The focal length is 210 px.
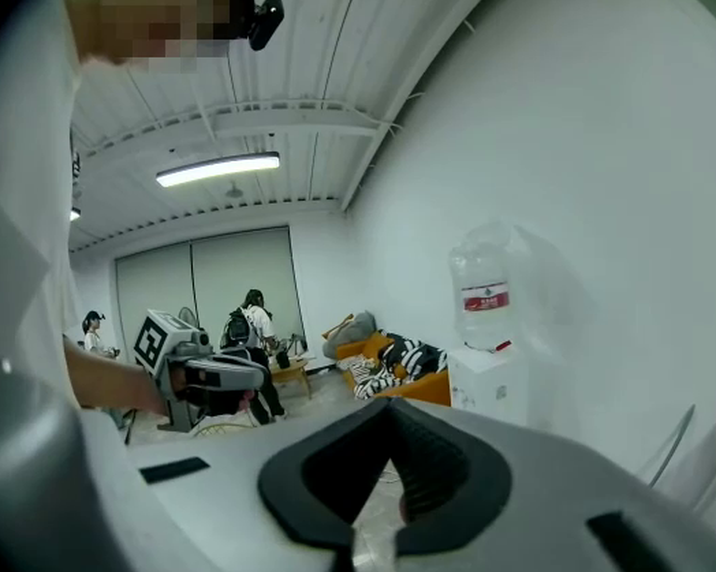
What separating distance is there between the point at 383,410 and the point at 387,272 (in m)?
2.35

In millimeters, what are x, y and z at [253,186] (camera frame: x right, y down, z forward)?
(-1524, -1420, 2720)

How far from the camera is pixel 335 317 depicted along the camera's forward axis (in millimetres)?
3438

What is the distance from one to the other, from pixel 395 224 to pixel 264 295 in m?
2.51

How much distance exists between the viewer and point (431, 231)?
1516 mm

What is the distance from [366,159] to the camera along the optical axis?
2188 millimetres

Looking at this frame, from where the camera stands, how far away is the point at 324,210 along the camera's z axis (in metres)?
3.57

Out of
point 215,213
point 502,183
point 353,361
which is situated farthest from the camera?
point 215,213

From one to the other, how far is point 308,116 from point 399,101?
2.631 feet

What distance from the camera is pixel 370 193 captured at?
2.57 m

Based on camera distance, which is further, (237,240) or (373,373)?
(237,240)

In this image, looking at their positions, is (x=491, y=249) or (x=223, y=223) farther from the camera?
(x=223, y=223)

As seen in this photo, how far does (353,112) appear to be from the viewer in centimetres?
166.0

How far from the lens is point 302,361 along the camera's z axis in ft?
8.88

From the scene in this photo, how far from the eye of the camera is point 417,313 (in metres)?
1.88

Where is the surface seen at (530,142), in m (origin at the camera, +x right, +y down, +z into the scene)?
(0.758, -0.676, 0.633)

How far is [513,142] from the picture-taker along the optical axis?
722 millimetres

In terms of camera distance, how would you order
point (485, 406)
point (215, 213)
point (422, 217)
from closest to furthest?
point (485, 406), point (422, 217), point (215, 213)

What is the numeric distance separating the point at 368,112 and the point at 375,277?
77.69 inches

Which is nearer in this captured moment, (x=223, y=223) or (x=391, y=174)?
(x=391, y=174)

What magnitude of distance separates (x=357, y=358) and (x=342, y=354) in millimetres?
269

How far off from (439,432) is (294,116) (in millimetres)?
2215

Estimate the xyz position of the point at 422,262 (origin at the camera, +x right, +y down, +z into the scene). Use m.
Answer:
(0.547, -0.202, 1.683)
